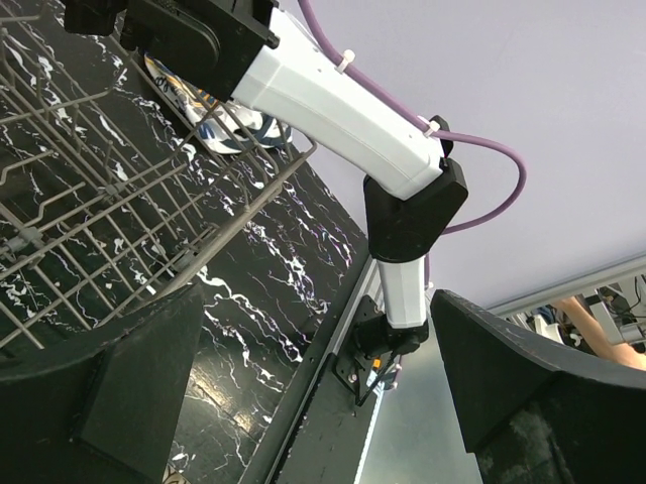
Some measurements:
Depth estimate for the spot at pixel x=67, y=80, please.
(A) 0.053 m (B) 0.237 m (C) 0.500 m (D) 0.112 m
(C)

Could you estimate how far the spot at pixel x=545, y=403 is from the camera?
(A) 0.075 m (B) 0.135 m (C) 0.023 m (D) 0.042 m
(A)

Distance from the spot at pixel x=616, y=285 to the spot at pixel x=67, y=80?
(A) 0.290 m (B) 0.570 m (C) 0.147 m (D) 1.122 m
(D)

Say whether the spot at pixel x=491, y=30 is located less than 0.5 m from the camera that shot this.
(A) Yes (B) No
(B)

